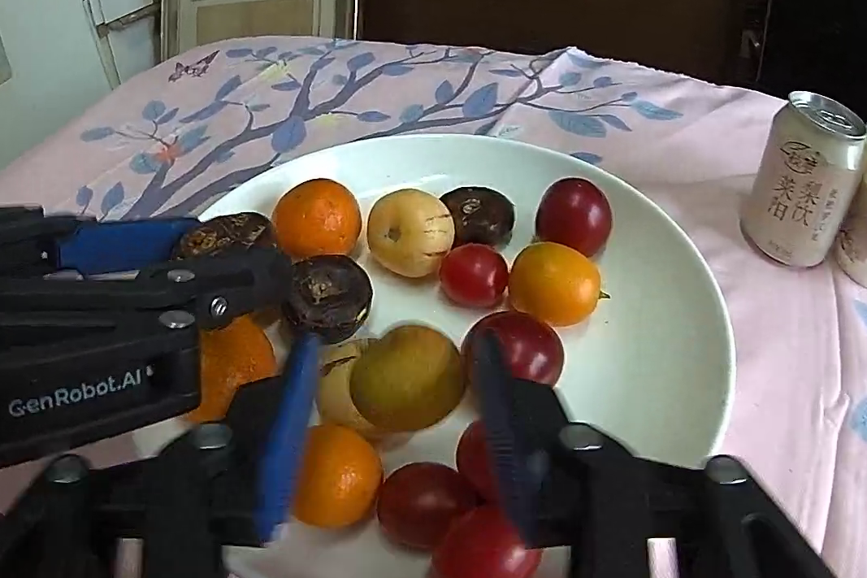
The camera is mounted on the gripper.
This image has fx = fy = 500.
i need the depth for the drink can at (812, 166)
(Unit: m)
Roughly 0.193 m.
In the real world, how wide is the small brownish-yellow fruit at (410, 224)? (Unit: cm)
4.1 cm, roughly.
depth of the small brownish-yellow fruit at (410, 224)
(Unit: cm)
Maybe 22.7 cm.
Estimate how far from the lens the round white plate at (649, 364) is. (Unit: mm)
I'd estimate 184 mm.
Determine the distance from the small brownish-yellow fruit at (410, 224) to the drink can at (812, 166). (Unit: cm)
They're about 21.3 cm apart.
